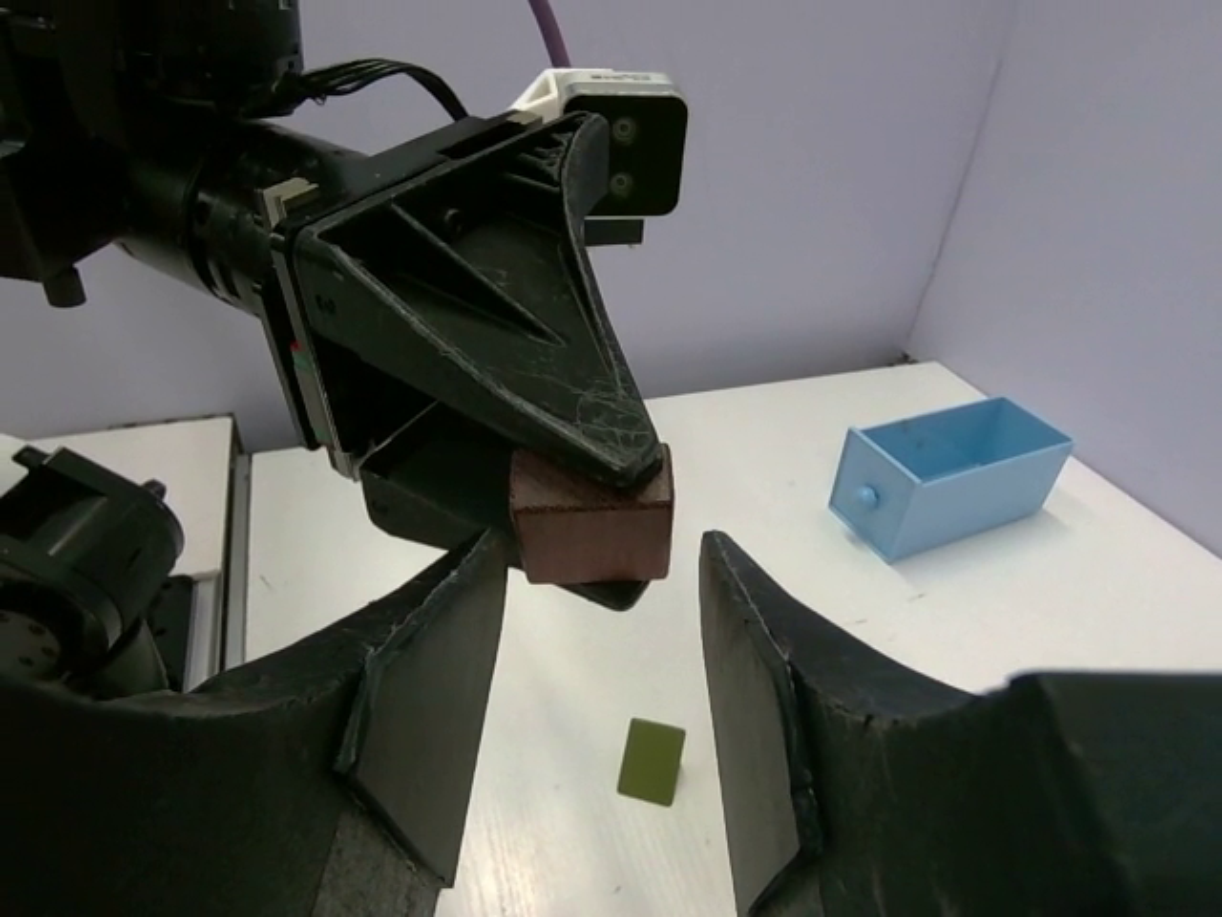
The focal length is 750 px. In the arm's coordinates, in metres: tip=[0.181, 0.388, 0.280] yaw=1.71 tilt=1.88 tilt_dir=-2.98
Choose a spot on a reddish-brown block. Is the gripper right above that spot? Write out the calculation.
Reddish-brown block: pixel (583, 530)
Where the gripper would land: (598, 549)
Error right in the picture ~ -0.003 m
Error up in the picture ~ -0.005 m, ignoring height (the point only appears above the landing spot because of the viewpoint)
Picture right, in the arm's axes = (cos(yaw), sin(yaw)) = (cos(1.71), sin(1.71)) = (-0.139, 0.990)
Picture up, in the arm's axes = (-sin(yaw), cos(yaw)) = (-0.990, -0.139)
Move = error right * picture right + error up * picture up = -0.003 * (-0.139, 0.990) + (-0.005) * (-0.990, -0.139) = (0.005, -0.002) m
Goal = tip + move = (0.181, 0.388) + (0.005, -0.002) = (0.186, 0.386) m
Length of the move = sqrt(0.005**2 + (-0.002)**2) = 0.005 m
Lined up (within 0.02 m)? 0.005 < 0.02, so yes
